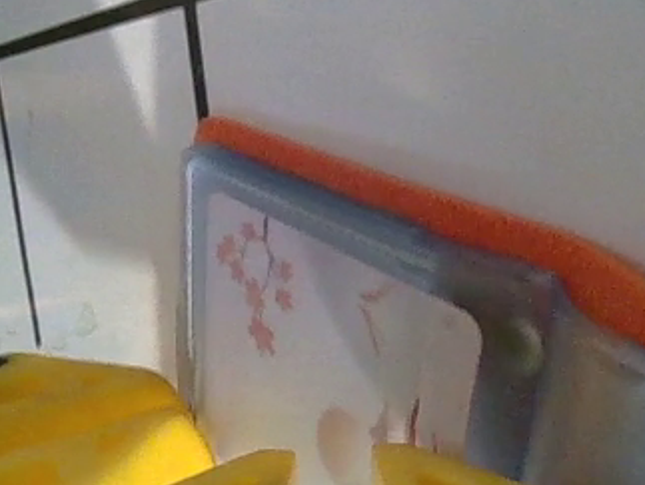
**Question:** please estimate depth for the spot at pixel x=64, y=412
Give it in centimetres. Round it. Digits only.
**Answer:** 14

**Question:** Is the spot at pixel x=180, y=210 more in the foreground than the spot at pixel x=584, y=114?
**Answer:** no

**Question:** In this image, which is closer: the spot at pixel x=128, y=146 or the spot at pixel x=616, y=298?
**Answer:** spot at pixel x=616, y=298

**Question:** checking depth order, the spot at pixel x=410, y=134 or the spot at pixel x=206, y=194 nearer the camera?
**Answer:** spot at pixel x=410, y=134

**Question:** How far is the spot at pixel x=616, y=298 to the spot at pixel x=128, y=146 in centimetres? Round it. Digits only.
**Answer:** 11

**Question:** Estimate, in the real 3D scene, the distance from the spot at pixel x=180, y=210 to the spot at pixel x=410, y=134. Give it in centimetres. Round it. Digits only.
**Answer:** 6

**Question:** What distance separates the spot at pixel x=584, y=114 from the spot at pixel x=206, y=194 in centimetres? Round it. Digits only.
**Answer:** 7

